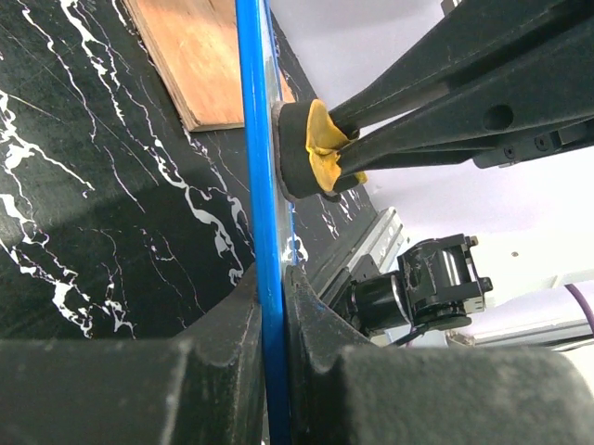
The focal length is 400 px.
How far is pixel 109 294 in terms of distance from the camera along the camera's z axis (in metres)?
0.242

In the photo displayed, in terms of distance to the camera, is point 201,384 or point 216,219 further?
point 216,219

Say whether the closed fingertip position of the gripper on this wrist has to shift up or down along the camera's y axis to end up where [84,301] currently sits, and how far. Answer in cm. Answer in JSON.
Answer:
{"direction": "down", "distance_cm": 2.7}

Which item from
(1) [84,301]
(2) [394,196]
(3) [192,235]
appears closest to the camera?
(1) [84,301]

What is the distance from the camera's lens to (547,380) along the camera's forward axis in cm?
3.2

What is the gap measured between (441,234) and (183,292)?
1.811ft

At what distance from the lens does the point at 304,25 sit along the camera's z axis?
2.203 feet

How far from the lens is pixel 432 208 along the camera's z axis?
0.710 meters

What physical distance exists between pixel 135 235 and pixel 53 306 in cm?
7.5

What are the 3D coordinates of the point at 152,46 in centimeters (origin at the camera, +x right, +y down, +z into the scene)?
(-12.9, -15.7, 35.2)

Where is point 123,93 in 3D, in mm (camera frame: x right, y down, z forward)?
(-138, -103, 313)

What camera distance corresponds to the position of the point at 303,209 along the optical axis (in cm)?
48.3

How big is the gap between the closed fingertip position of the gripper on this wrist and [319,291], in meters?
0.302

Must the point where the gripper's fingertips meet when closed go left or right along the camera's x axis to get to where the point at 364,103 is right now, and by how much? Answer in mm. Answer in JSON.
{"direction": "right", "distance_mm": 33}

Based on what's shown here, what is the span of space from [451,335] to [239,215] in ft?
1.761

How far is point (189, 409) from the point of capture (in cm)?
3.7

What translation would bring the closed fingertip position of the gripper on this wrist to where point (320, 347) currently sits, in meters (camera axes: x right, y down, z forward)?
(0.013, 0.004, -0.074)

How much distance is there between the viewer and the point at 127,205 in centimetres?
27.7

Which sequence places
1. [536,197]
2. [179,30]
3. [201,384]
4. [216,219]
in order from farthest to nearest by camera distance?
1. [536,197]
2. [179,30]
3. [216,219]
4. [201,384]

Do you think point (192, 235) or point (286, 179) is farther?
point (192, 235)

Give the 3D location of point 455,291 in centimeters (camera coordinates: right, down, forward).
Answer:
(15.0, 6.6, 38.7)

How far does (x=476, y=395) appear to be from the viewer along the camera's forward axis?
1.23 inches

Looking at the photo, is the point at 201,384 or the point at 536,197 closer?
the point at 201,384

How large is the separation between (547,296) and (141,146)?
0.664 metres

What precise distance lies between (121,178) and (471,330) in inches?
26.75

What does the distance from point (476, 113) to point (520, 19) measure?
28 mm

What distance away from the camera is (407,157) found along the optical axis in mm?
179
